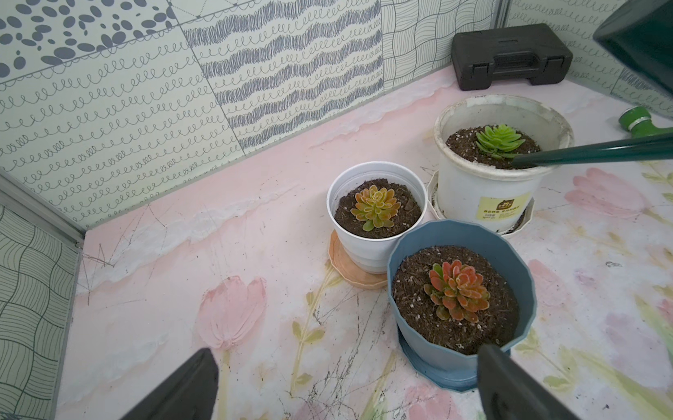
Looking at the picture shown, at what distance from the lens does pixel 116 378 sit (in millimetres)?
400

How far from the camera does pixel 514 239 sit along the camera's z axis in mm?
415

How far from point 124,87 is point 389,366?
619 millimetres

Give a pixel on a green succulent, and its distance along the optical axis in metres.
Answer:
(499,139), 0.369 metres

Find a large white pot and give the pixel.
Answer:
(469, 186)

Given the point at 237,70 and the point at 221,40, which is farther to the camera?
the point at 237,70

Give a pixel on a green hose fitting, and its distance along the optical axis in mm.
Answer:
(646, 123), 468 mm

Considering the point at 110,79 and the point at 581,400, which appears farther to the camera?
the point at 110,79

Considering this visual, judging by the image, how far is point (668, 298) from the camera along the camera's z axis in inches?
12.87

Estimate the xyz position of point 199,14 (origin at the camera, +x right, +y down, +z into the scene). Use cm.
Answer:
(-24.2, -32.5, 49.1)

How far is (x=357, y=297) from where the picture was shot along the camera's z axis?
40.3 cm

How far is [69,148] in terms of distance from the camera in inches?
20.89

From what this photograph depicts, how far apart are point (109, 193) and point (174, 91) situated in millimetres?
260

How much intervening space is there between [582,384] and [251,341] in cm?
40.7

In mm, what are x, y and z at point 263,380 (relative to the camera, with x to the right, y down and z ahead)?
(-94, 207, 362)

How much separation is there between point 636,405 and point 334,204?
390 millimetres

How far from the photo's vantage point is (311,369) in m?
0.358

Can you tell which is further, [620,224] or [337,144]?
[337,144]

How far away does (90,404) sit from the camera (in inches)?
15.15

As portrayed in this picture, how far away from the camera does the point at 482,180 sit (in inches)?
13.21
